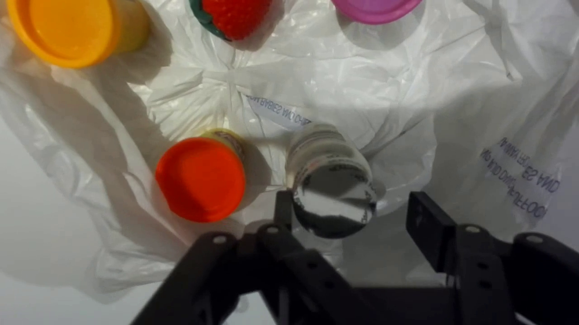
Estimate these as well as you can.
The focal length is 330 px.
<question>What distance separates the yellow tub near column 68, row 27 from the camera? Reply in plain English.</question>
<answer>From where the picture was taken, the yellow tub near column 68, row 27 is about 6.5 inches away.</answer>
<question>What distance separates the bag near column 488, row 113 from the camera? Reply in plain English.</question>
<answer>From where the picture was taken, the bag near column 488, row 113 is about 7.8 inches away.</answer>
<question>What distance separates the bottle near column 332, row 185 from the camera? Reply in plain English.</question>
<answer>From where the picture was taken, the bottle near column 332, row 185 is about 5.9 inches away.</answer>
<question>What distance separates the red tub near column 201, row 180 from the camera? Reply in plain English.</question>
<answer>From where the picture was taken, the red tub near column 201, row 180 is about 7.5 inches away.</answer>
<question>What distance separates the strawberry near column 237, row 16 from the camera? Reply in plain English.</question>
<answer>From where the picture was taken, the strawberry near column 237, row 16 is about 6.8 inches away.</answer>
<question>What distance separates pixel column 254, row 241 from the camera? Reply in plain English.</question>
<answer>From where the picture was taken, pixel column 254, row 241 is about 4.8 inches away.</answer>
